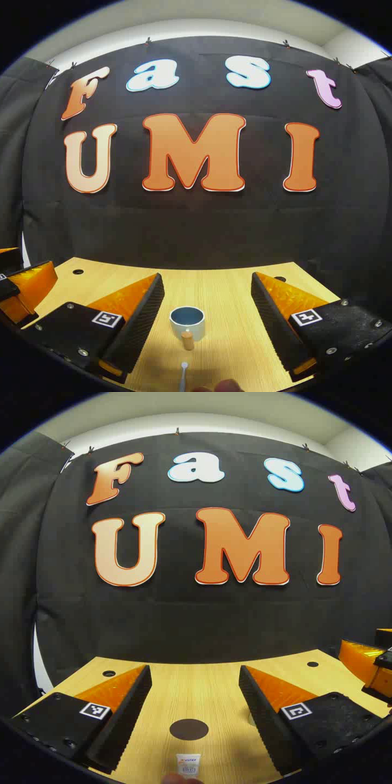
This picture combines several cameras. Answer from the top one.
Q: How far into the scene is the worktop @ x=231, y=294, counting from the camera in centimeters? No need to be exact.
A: about 48 cm
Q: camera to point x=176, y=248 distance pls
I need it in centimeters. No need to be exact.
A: about 65 cm
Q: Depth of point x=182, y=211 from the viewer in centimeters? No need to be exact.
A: about 63 cm
